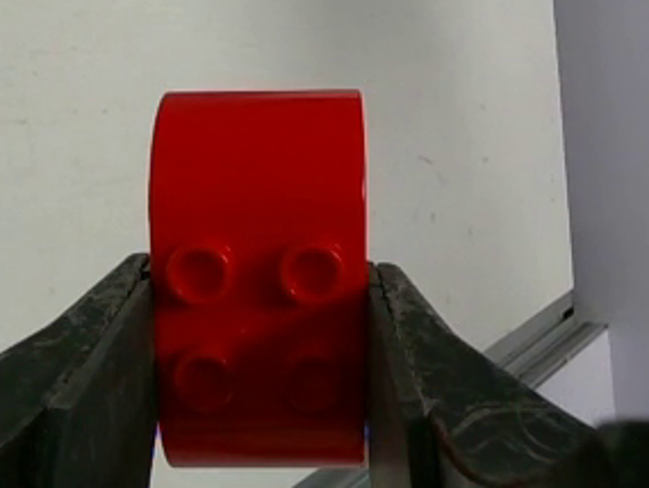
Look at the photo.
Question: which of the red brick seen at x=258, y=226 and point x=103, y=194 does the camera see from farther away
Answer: The more distant is point x=103, y=194.

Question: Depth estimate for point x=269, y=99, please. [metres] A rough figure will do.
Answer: I'd say 0.14 metres.

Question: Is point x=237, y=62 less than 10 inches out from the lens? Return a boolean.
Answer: False

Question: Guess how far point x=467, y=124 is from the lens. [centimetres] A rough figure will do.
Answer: It's about 60 centimetres away.

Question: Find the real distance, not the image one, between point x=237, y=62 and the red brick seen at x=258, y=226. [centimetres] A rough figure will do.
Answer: Looks like 29 centimetres.

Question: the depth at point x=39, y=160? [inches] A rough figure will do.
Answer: 13 inches.

